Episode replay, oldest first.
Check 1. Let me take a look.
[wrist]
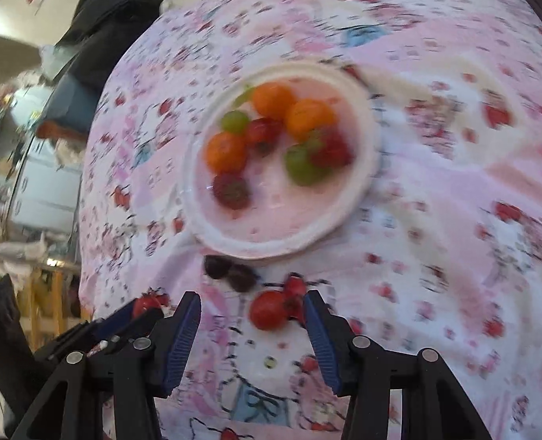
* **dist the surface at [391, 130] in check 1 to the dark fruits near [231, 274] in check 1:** 17.5 cm
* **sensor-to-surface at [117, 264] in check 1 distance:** 30.1 cm
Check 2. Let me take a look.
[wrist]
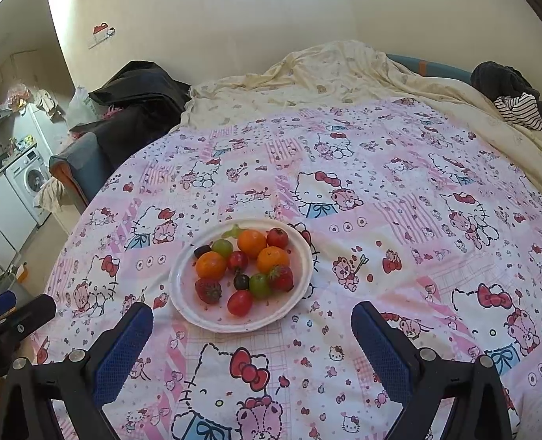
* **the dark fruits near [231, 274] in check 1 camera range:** 19.4 cm
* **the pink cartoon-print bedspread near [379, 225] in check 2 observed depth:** 33.0 cm
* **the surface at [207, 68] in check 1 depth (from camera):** 30.0 cm
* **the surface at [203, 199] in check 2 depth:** 49.0 cm
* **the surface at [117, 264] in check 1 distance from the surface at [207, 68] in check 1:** 32.0 cm
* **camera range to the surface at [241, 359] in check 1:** 17.2 cm
